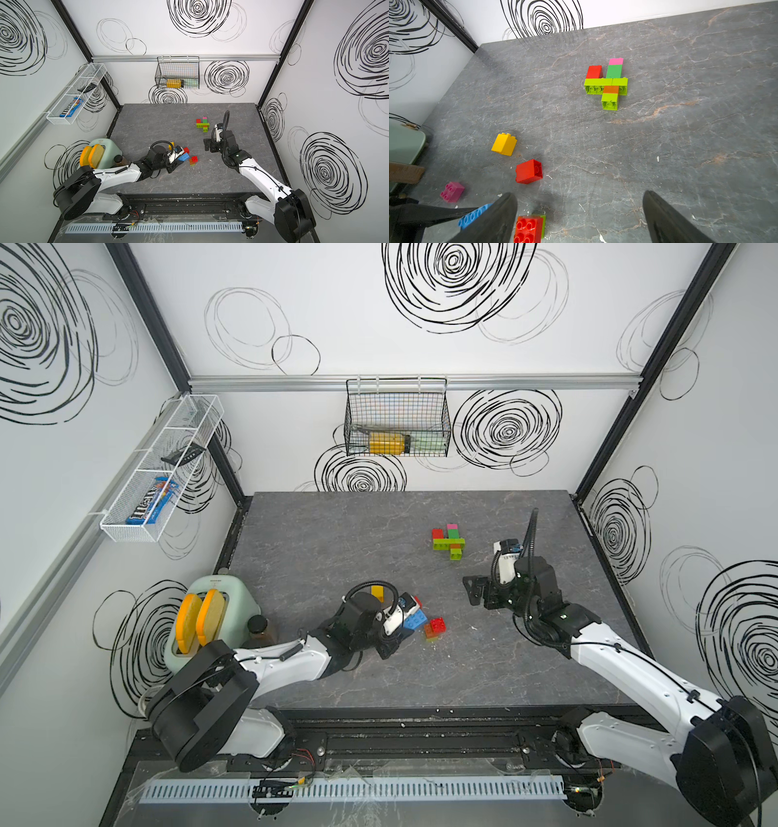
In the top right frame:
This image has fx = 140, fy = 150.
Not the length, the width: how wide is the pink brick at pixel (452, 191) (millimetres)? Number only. 38
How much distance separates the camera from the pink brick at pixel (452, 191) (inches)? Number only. 12.0
